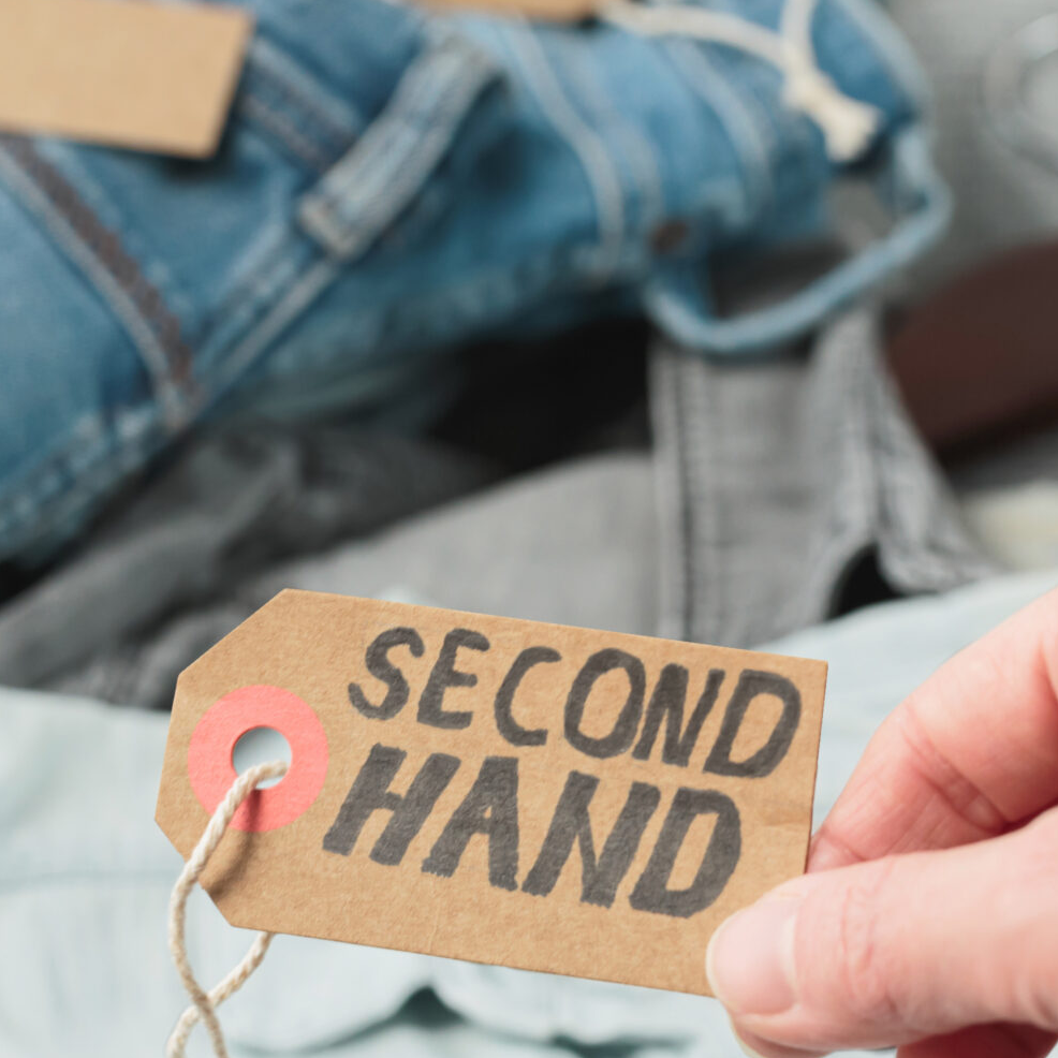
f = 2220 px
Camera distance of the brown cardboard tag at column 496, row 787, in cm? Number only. 30.0
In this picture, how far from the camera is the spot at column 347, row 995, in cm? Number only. 42.2
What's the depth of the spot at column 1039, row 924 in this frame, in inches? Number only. 10.5
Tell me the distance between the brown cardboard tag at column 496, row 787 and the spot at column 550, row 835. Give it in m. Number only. 0.010
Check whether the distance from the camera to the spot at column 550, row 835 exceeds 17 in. Nope
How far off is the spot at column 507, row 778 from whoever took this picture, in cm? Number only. 30.0
